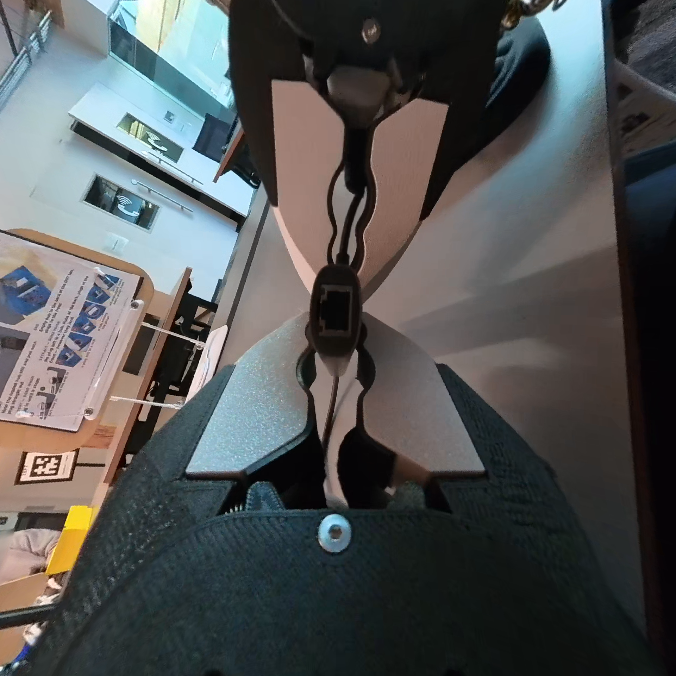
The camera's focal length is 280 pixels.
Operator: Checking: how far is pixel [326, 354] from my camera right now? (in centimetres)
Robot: Pixel [326, 354] sits about 8.0 cm away.
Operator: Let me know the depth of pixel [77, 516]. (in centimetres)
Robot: I'd estimate 154.2 cm.
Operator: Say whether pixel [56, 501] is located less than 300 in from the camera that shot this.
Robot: Yes
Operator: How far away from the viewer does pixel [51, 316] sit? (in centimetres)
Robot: 47.1 cm or so.
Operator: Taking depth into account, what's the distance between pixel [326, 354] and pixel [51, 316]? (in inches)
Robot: Around 24.2 in.
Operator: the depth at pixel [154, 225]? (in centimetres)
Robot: About 429.3 cm from the camera.
